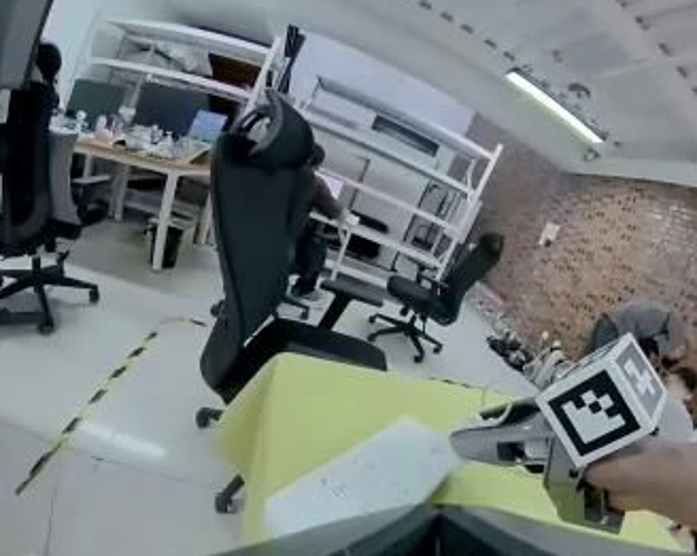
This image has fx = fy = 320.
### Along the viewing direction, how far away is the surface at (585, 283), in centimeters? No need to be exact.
282 centimeters

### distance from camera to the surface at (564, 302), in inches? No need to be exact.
119 inches

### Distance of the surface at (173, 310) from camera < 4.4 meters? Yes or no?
Yes

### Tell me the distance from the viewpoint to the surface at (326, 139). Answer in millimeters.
4494 millimeters

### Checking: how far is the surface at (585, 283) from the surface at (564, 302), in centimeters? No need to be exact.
33 centimeters

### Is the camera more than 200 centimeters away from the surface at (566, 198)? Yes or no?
Yes

